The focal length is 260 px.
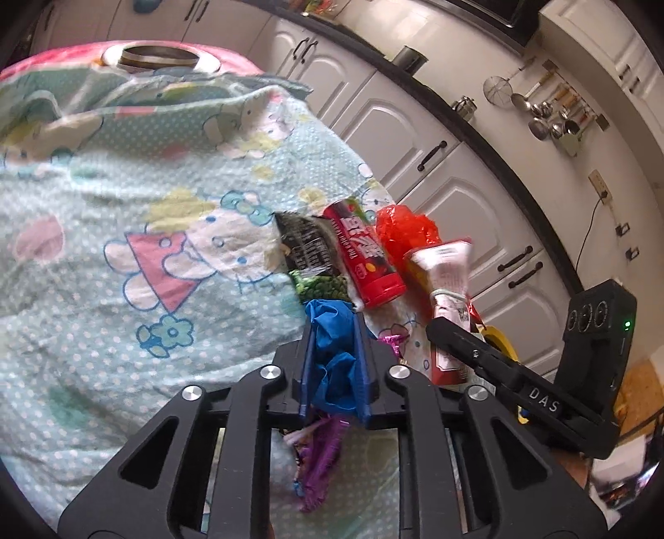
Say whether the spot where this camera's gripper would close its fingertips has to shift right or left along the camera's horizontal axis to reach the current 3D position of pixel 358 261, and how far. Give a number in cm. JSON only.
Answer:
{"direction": "right", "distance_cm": 2.1}

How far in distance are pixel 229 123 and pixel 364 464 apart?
0.295 m

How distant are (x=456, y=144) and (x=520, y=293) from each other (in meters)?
0.488

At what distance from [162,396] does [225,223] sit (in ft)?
0.372

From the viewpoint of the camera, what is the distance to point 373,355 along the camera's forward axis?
0.294ft

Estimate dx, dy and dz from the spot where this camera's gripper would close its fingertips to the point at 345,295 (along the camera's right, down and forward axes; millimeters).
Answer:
(9, -14, 42)

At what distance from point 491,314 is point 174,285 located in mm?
842

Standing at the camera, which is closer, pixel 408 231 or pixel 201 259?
pixel 201 259

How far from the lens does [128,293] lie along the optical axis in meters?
0.095

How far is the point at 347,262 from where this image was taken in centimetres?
19.8

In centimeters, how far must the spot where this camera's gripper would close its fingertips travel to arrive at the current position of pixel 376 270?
7.2

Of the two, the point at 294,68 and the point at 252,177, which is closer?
the point at 252,177

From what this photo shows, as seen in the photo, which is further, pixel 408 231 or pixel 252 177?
pixel 408 231

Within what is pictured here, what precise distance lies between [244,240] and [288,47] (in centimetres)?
125.3

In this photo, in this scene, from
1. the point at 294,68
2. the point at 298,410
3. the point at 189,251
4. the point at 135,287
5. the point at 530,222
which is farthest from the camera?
the point at 294,68

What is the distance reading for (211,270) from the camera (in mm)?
134

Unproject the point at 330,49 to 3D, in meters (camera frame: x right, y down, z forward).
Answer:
(-0.004, -0.877, 0.770)

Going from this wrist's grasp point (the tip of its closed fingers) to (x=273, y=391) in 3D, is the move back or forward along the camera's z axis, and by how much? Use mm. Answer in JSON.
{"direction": "back", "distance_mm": 59}

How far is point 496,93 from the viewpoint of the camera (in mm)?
829

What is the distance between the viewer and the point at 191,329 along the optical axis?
0.110m

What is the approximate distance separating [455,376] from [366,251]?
0.374 feet

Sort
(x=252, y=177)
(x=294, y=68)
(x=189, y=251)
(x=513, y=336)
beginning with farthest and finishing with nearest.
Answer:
(x=294, y=68)
(x=513, y=336)
(x=252, y=177)
(x=189, y=251)

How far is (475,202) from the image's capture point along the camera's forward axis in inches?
25.59

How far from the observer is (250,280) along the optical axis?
14.7cm

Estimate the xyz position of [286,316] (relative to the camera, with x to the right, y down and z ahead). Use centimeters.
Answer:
(-2.6, 3.1, 14.8)

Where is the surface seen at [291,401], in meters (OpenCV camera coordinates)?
(-0.012, 0.041, 0.069)

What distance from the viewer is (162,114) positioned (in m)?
0.143
